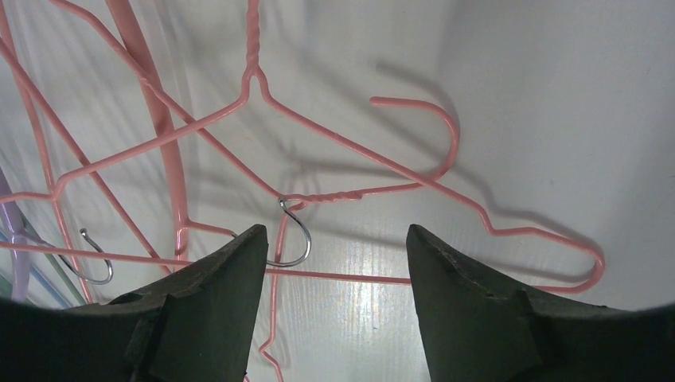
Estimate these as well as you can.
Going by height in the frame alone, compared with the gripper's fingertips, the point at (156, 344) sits lower.
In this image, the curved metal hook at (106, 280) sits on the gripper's left.
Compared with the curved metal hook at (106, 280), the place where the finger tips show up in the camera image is higher.
